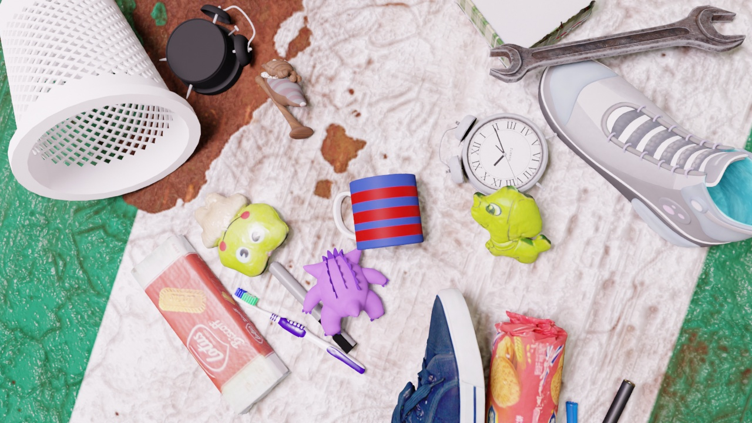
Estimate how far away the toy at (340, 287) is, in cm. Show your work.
Edge pixels: (335, 249), (335, 334)
Physical span ≈ 9.8 cm
Span in the image = 334 − 249 = 85 px
Focal length ≈ 540 px
Depth = focal length × physical span ÷ span in the image = 540 × 9.8 ÷ 85 = 62.3 cm
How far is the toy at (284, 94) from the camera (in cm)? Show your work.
Edge pixels: (267, 62), (313, 134)
Physical span ≈ 10.3 cm
Span in the image = √((313 − 267)² + (134 − 62)²) = 85 px
Depth = focal length × physical span ÷ span in the image = 540 × 10.3 ÷ 85 = 65.4 cm
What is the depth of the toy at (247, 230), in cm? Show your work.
Edge pixels: (207, 195), (280, 245)
Physical span ≈ 10.7 cm
Span in the image = √((280 − 207)² + (245 − 195)²) = 88 px
Depth = focal length × physical span ÷ span in the image = 540 × 10.7 ÷ 88 = 65.7 cm
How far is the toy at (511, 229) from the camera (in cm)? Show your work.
Edge pixels: (502, 187), (530, 263)
Physical span ≈ 8.7 cm
Span in the image = √((530 − 502)² + (263 − 187)²) = 81 px
Depth = focal length × physical span ÷ span in the image = 540 × 8.7 ÷ 81 = 58.0 cm
